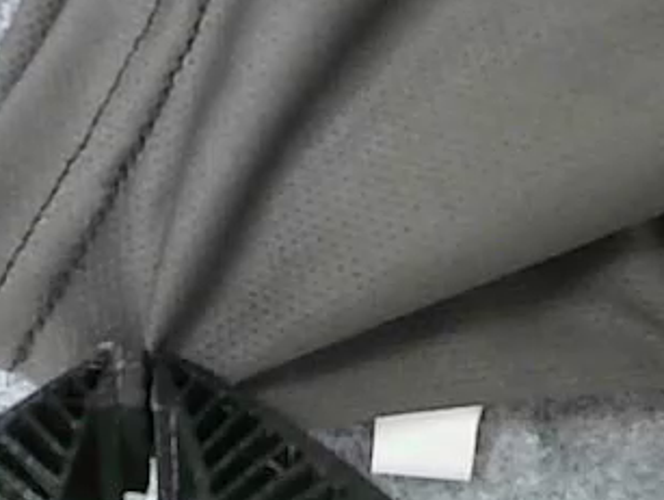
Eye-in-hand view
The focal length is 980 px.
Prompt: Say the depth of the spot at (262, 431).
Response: 10.9cm.

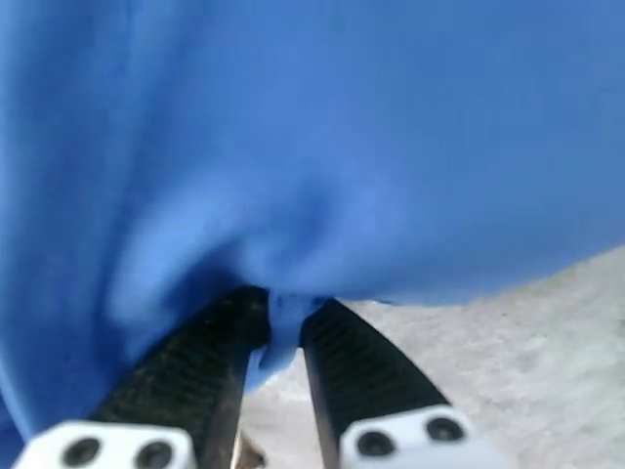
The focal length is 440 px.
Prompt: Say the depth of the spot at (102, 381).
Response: 11.7cm.

